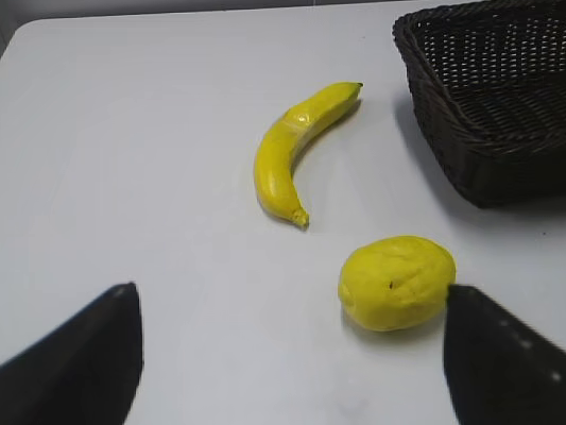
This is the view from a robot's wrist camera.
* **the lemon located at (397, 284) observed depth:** 35.8 centimetres
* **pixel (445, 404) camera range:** 35.8 centimetres
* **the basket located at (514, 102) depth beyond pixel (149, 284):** 11.2 centimetres
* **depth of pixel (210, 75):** 61.3 centimetres
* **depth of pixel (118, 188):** 50.1 centimetres
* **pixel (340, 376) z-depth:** 37.4 centimetres
